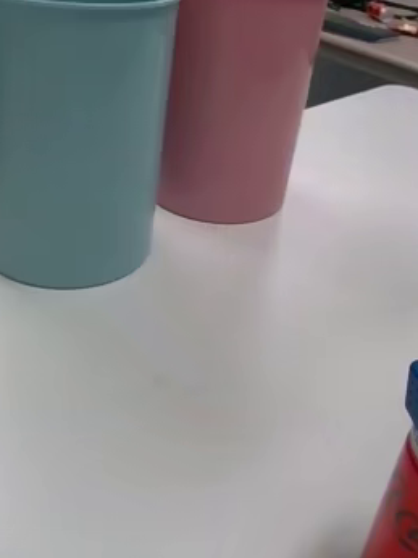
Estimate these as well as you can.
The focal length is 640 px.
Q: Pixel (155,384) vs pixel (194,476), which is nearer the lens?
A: Pixel (194,476)
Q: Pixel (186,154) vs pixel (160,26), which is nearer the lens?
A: Pixel (160,26)
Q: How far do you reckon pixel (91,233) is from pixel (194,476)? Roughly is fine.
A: 20 cm
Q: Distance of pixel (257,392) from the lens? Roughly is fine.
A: 44 cm
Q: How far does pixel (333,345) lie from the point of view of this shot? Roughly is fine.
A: 49 cm
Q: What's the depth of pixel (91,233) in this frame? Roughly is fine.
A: 48 cm
